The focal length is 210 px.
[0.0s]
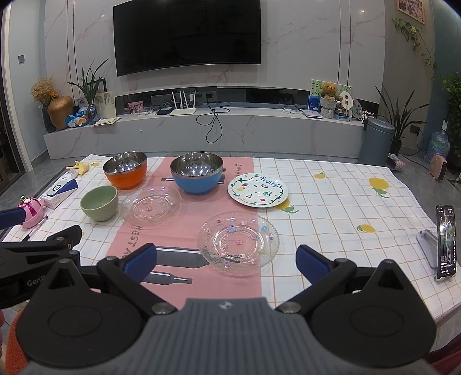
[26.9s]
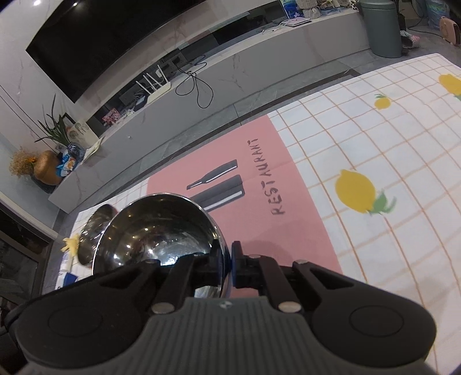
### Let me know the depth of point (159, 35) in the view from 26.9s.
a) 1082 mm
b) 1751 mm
a)

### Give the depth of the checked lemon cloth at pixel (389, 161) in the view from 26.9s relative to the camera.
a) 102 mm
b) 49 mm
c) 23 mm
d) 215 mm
d)

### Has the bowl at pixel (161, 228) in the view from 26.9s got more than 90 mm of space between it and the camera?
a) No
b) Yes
b)

